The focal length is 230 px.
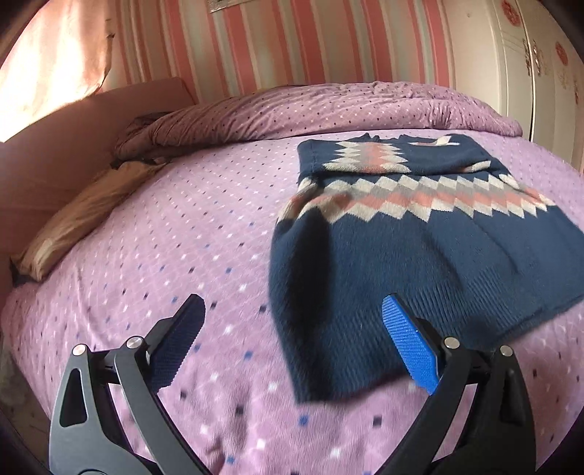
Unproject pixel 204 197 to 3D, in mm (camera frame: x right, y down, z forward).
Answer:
(-189, -80, 457)

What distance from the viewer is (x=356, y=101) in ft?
2.316

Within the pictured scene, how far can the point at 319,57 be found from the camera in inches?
50.19

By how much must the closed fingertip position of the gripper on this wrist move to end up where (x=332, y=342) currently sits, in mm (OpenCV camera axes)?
(30, 47, 24)

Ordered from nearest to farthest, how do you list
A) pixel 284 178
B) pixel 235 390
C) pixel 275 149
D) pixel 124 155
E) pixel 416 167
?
1. pixel 235 390
2. pixel 416 167
3. pixel 284 178
4. pixel 275 149
5. pixel 124 155

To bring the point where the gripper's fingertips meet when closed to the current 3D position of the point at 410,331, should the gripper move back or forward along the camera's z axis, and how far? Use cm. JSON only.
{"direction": "back", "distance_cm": 5.2}

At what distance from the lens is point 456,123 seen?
0.664m

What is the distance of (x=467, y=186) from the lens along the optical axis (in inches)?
12.41

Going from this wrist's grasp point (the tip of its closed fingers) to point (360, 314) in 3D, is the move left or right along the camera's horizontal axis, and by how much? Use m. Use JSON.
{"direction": "right", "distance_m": 0.056}

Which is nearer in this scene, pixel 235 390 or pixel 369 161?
pixel 235 390

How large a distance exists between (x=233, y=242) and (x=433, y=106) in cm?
89.2

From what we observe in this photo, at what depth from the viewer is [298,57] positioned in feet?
4.233

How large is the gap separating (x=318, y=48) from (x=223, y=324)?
5.876 ft

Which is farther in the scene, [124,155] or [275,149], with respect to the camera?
[124,155]

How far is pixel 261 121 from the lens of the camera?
29.22 inches

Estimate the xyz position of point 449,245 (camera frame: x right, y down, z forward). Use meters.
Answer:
(0.177, 0.013, 0.209)

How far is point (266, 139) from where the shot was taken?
31.26 inches

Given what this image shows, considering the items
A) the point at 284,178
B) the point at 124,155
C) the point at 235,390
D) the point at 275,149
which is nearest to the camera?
the point at 235,390

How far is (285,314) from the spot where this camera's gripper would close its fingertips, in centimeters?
4.5

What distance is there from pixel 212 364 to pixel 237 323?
46 mm

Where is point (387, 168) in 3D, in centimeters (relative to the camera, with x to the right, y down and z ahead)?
(17.2, -11.9, 37.1)

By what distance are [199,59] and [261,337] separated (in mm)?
2019

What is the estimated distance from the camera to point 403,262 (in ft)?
0.646

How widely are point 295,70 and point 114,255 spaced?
166.7 cm

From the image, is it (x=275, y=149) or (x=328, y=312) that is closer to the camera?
(x=328, y=312)

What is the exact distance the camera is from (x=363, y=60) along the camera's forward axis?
1.237 m

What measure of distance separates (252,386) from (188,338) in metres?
0.094
